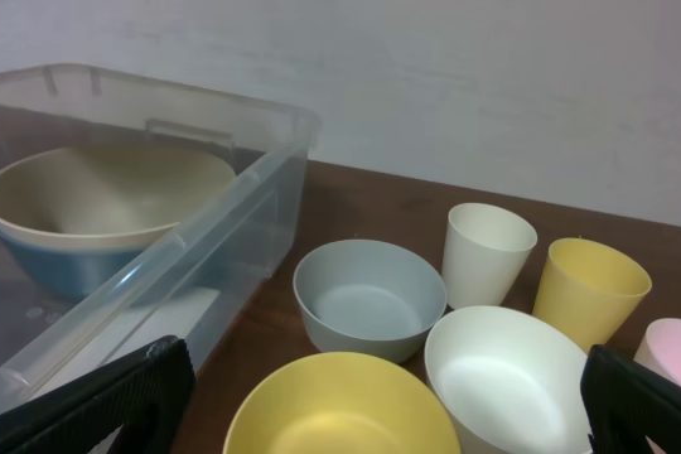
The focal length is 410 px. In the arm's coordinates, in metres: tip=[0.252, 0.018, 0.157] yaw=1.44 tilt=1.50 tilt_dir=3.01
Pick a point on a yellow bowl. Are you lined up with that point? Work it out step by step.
Yellow bowl: at (341, 404)
Where the gripper would land if lowered straight down: below the image
Error right in the image ~ -0.012 m
Error up in the image ~ 0.107 m
Image right, in the arm's axes = (cos(yaw), sin(yaw)) = (cos(1.44), sin(1.44)) = (0.130, 0.991)
Image up, in the arm's axes = (-sin(yaw), cos(yaw)) = (-0.991, 0.130)
Move = error right * image right + error up * image up = -0.012 * (0.130, 0.991) + 0.107 * (-0.991, 0.130) = (-0.108, 0.002) m
New position = tip + move = (0.252, 0.018) + (-0.108, 0.002) = (0.144, 0.020) m
Distance to move = sqrt((-0.108)**2 + 0.002**2) = 0.108 m
Lined up (within 0.02 m)? 0.108 >= 0.02, so no
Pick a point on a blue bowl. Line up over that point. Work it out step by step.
Blue bowl: at (69, 271)
Where the gripper would land if lowered straight down: below the image
Error right in the image ~ -0.197 m
Error up in the image ~ 0.150 m
Image right, in the arm's axes = (cos(yaw), sin(yaw)) = (cos(1.44), sin(1.44)) = (0.130, 0.991)
Image up, in the arm's axes = (-sin(yaw), cos(yaw)) = (-0.991, 0.130)
Move = error right * image right + error up * image up = -0.197 * (0.130, 0.991) + 0.150 * (-0.991, 0.130) = (-0.174, -0.176) m
New position = tip + move = (0.252, 0.018) + (-0.174, -0.176) = (0.078, -0.158) m
Distance to move = sqrt((-0.174)**2 + (-0.176)**2) = 0.247 m
Lined up already (within 0.02 m)? 0.247 >= 0.02, so no
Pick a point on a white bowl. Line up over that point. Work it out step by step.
White bowl: at (506, 365)
Where the gripper would land if lowered straight down: below the image
Error right in the image ~ 0.112 m
Error up in the image ~ 0.161 m
Image right, in the arm's axes = (cos(yaw), sin(yaw)) = (cos(1.44), sin(1.44)) = (0.130, 0.991)
Image up, in the arm's axes = (-sin(yaw), cos(yaw)) = (-0.991, 0.130)
Move = error right * image right + error up * image up = 0.112 * (0.130, 0.991) + 0.161 * (-0.991, 0.130) = (-0.145, 0.132) m
New position = tip + move = (0.252, 0.018) + (-0.145, 0.132) = (0.107, 0.150) m
Distance to move = sqrt((-0.145)**2 + 0.132**2) = 0.196 m
Lined up already (within 0.02 m)? 0.196 >= 0.02, so no
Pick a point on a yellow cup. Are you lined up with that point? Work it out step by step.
Yellow cup: at (579, 291)
Where the gripper would land if lowered straight down: below the image
Error right in the image ~ 0.153 m
Error up in the image ~ 0.172 m
Image right, in the arm's axes = (cos(yaw), sin(yaw)) = (cos(1.44), sin(1.44)) = (0.130, 0.991)
Image up, in the arm's axes = (-sin(yaw), cos(yaw)) = (-0.991, 0.130)
Move = error right * image right + error up * image up = 0.153 * (0.130, 0.991) + 0.172 * (-0.991, 0.130) = (-0.151, 0.174) m
New position = tip + move = (0.252, 0.018) + (-0.151, 0.174) = (0.101, 0.192) m
Distance to move = sqrt((-0.151)**2 + 0.174**2) = 0.230 m
Lined up (within 0.02 m)? 0.230 >= 0.02, so no
